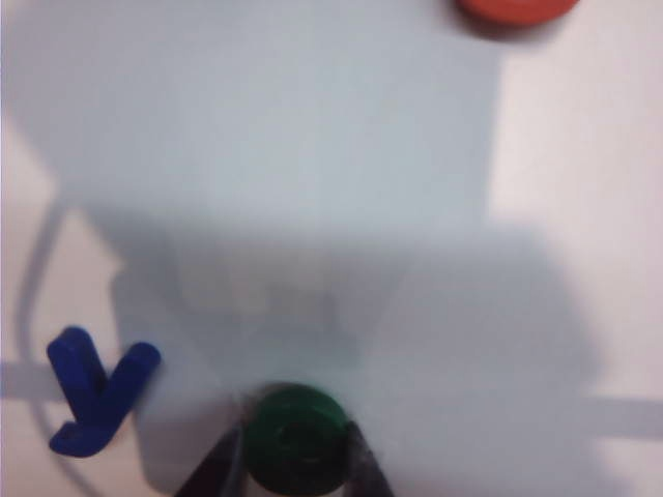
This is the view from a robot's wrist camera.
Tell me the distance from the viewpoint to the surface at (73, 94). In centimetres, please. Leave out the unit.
8.7
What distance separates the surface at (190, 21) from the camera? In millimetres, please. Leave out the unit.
81
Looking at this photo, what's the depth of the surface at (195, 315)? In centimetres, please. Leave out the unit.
10.1
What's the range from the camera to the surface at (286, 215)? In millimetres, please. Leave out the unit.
92
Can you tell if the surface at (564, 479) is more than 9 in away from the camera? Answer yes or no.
No
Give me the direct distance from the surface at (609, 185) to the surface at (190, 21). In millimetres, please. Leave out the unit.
79
